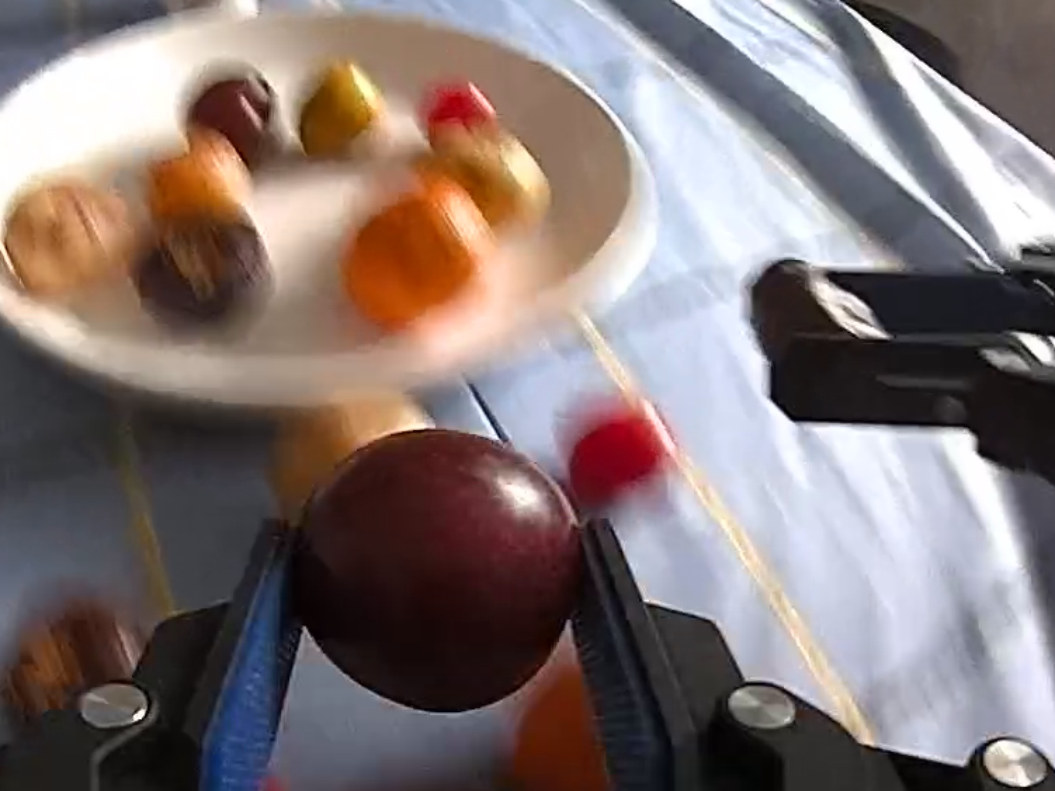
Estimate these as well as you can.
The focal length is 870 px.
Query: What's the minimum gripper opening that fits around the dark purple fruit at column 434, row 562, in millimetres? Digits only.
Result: 37
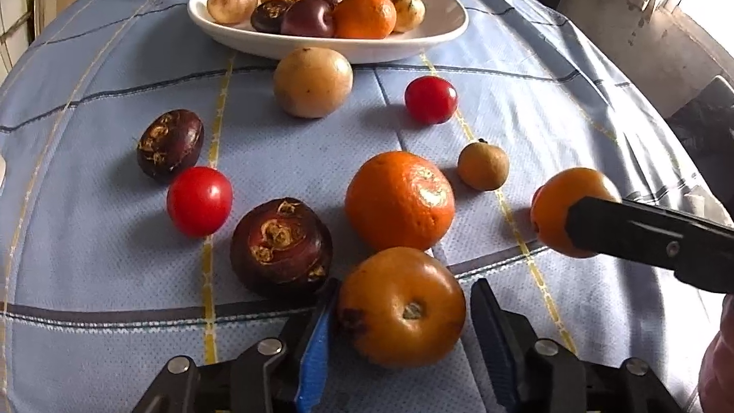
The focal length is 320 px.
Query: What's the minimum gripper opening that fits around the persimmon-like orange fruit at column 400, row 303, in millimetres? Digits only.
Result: 41
